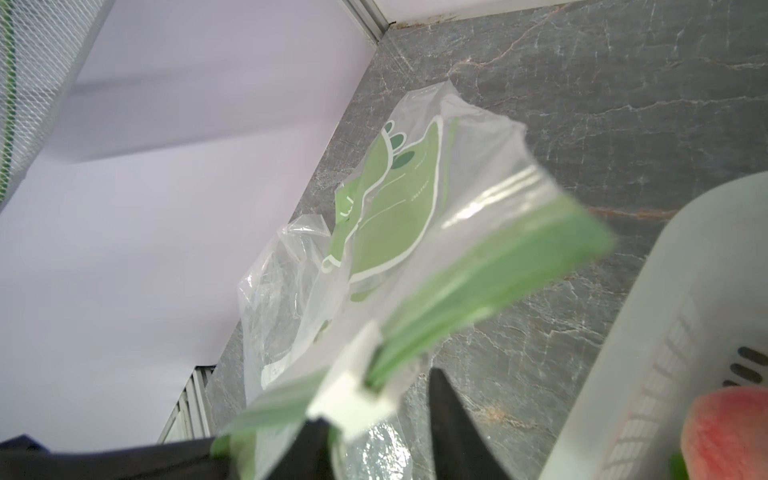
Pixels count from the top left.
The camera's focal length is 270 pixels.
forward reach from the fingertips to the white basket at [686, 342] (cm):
3
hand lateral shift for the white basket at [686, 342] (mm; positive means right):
+137
